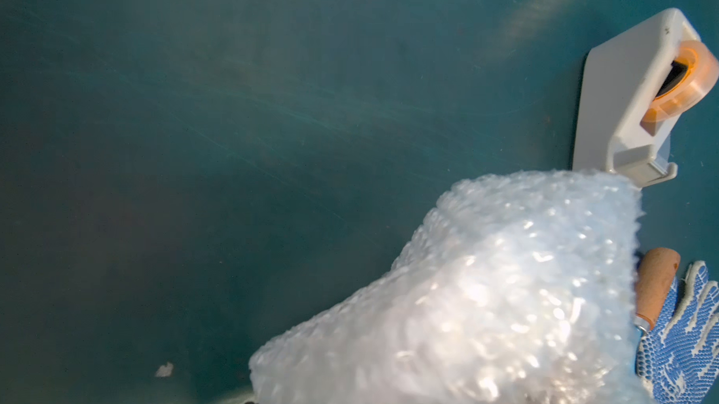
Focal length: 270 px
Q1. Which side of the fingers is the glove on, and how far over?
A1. right 11.2 inches

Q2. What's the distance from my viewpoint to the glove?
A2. 9.5 inches

